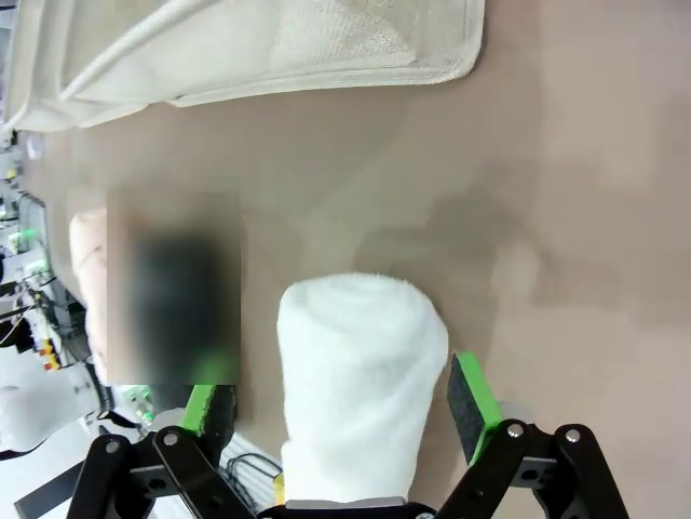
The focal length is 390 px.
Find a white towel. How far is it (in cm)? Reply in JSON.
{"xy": [363, 340], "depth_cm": 16.2}
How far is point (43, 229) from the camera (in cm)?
138.5
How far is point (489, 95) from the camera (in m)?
0.173
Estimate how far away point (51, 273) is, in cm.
138.8
